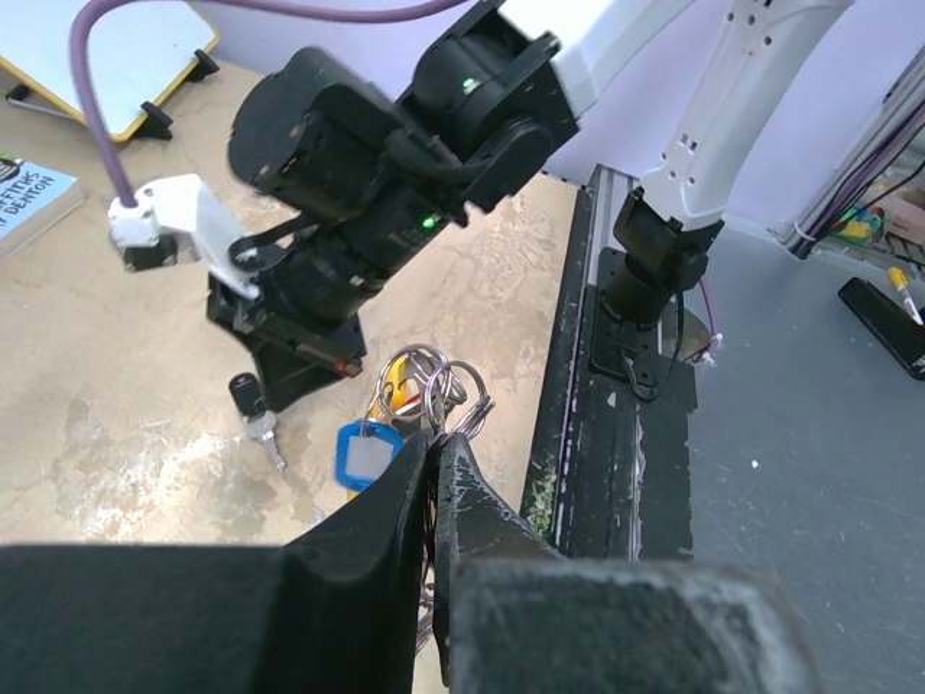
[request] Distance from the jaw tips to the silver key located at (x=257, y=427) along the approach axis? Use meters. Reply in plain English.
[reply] Counting only the direction the gripper points, the silver key located at (x=257, y=427) is ahead of the jaw tips by 0.164 m.
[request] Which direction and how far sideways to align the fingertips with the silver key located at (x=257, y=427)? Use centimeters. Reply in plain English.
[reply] Measured left/right from the fingertips, the silver key located at (x=257, y=427) sits 15.2 cm left.
